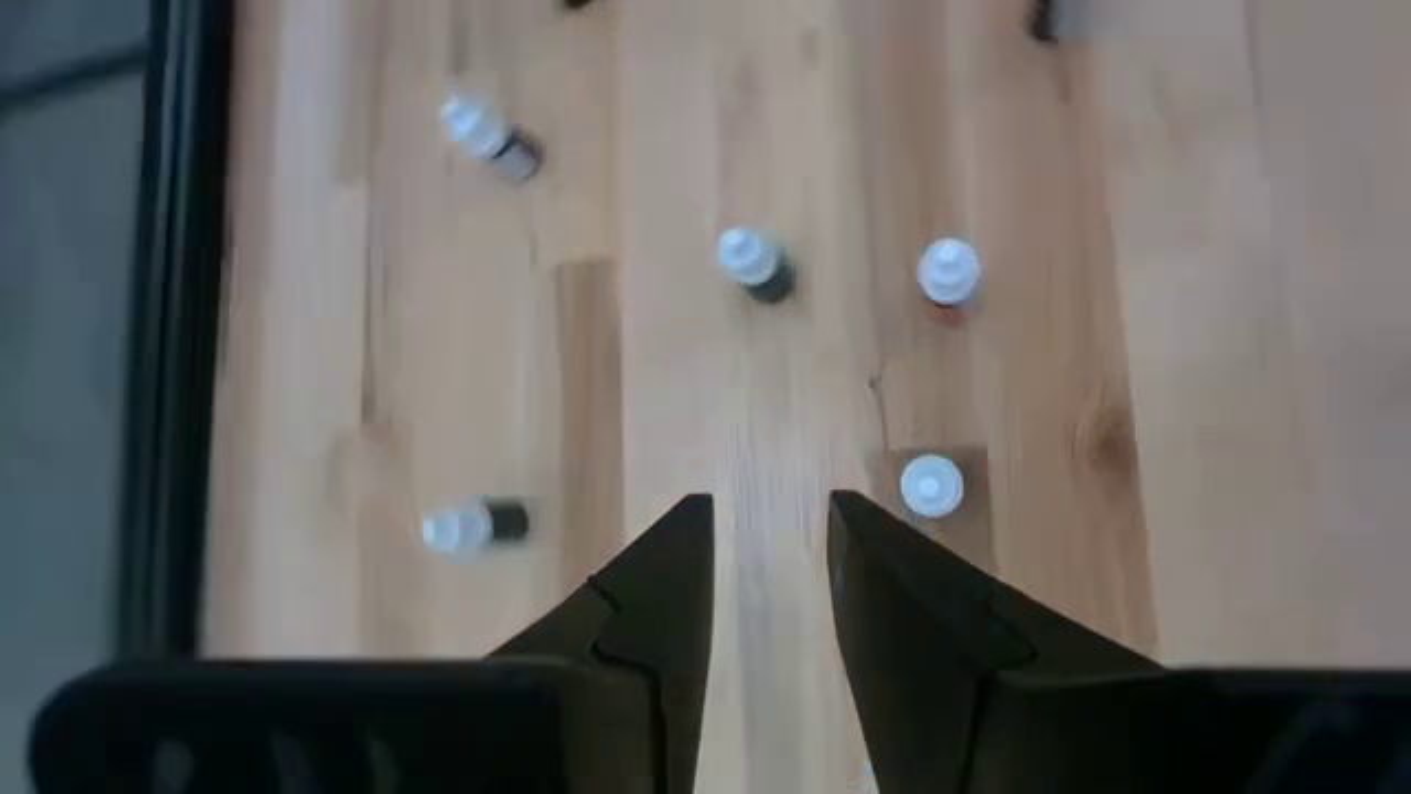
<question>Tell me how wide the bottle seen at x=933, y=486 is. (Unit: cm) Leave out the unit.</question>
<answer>1.8</answer>
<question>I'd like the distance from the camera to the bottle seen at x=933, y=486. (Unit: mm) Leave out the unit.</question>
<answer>200</answer>
